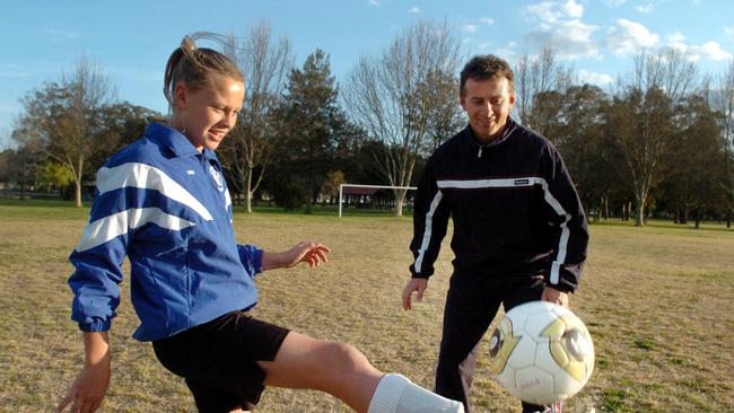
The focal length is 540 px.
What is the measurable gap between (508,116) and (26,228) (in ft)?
65.0

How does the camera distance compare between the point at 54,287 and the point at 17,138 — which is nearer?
the point at 54,287

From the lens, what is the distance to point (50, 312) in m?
6.25

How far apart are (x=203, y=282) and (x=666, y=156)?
49.9 meters

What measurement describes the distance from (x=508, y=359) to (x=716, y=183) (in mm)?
52592

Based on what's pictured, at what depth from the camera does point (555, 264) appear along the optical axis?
2812 mm

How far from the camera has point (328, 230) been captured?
22.0 metres

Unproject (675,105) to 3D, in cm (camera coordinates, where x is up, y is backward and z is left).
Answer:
(823, -4381, -2514)

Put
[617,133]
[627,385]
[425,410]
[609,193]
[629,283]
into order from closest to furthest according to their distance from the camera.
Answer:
[425,410] → [627,385] → [629,283] → [617,133] → [609,193]

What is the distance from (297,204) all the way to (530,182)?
162ft

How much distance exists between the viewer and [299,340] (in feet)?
5.55

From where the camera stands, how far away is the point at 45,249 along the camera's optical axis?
12.3 m

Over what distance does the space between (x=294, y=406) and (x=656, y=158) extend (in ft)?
155

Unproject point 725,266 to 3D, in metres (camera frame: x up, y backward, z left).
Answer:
(-1.56, -13.85, -9.23)

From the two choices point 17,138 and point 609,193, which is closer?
point 17,138

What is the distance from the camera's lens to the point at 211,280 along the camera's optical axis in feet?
6.03

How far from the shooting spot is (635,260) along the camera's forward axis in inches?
571

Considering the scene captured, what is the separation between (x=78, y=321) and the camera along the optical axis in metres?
1.58

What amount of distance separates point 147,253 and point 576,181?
51525 mm

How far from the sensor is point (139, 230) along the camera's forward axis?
1.78 m

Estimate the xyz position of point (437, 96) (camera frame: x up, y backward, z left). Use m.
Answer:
(8.92, -43.59, -5.72)

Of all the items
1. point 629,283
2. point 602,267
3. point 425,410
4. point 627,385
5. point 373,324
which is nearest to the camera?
point 425,410

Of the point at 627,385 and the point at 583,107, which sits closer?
the point at 627,385
